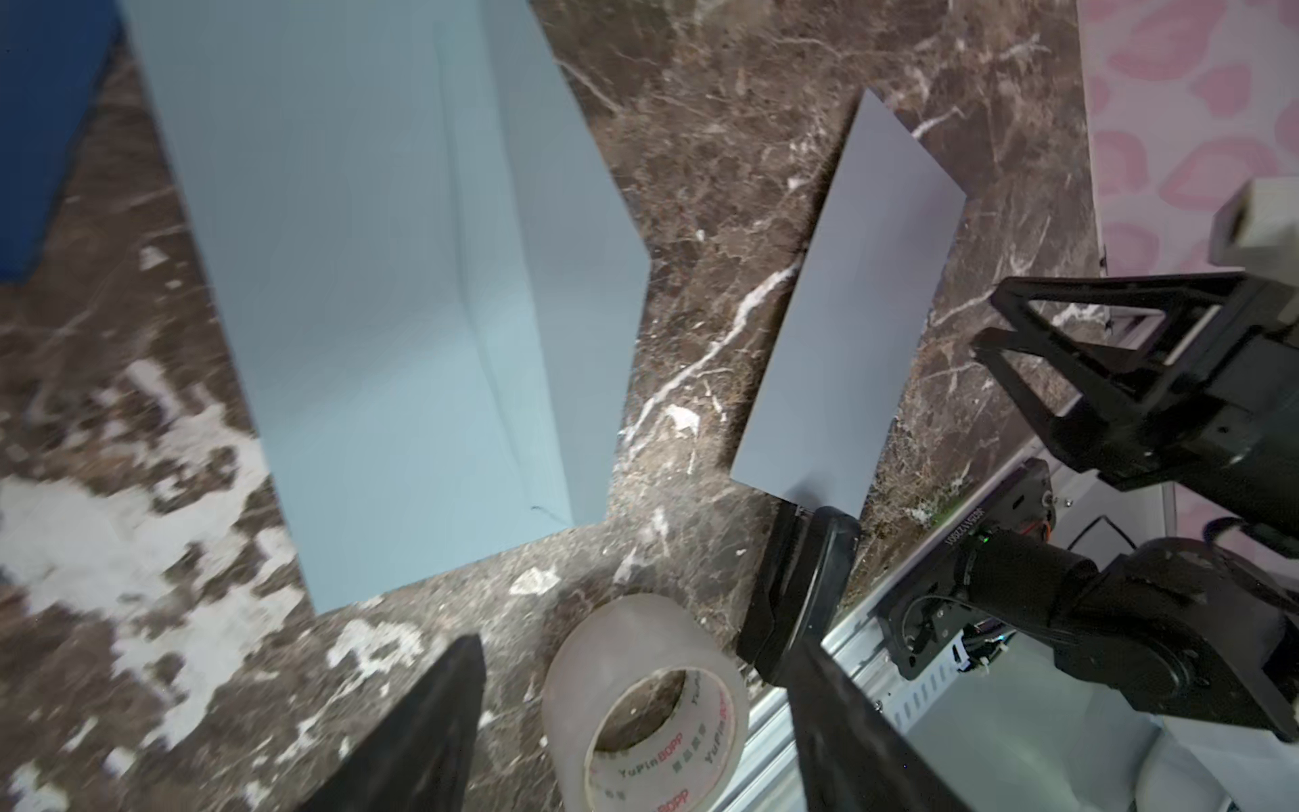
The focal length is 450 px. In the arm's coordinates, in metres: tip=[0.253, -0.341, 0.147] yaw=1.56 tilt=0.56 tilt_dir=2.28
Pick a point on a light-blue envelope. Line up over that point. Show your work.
Light-blue envelope: pixel (367, 281)
Going straight down, the gripper lands at: (516, 490)
Error right in the picture: about -0.056 m
Error up in the picture: about 0.086 m
Picture right, in the arm's axes = (cos(yaw), sin(yaw)) = (cos(1.56), sin(1.56)) = (0.011, 1.000)
Picture up, in the arm's axes = (-sin(yaw), cos(yaw)) = (-1.000, 0.011)
Move = error right * picture right + error up * picture up = -0.056 * (0.011, 1.000) + 0.086 * (-1.000, 0.011) = (-0.087, -0.055) m
New position = tip + move = (0.253, -0.341) + (-0.087, -0.055) = (0.166, -0.396) m
Length of the move = sqrt((-0.087)^2 + (-0.055)^2) = 0.103 m
Lined up before moving (within 0.02 m)? 0.103 >= 0.02, so no
